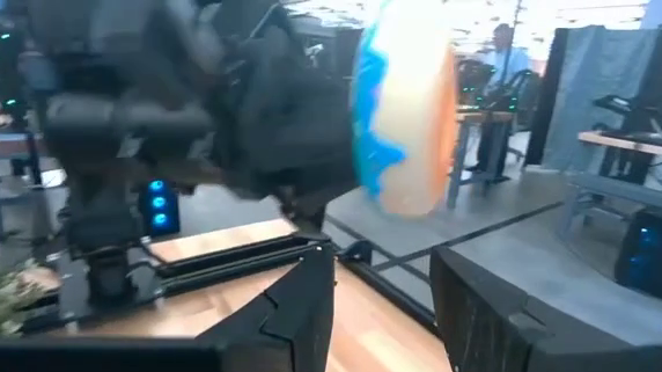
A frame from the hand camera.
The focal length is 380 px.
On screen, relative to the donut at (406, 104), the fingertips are lower.
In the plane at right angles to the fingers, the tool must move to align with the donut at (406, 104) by 1 cm to the right and 4 cm up.
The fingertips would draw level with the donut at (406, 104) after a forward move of 3 cm.
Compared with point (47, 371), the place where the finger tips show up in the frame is higher.
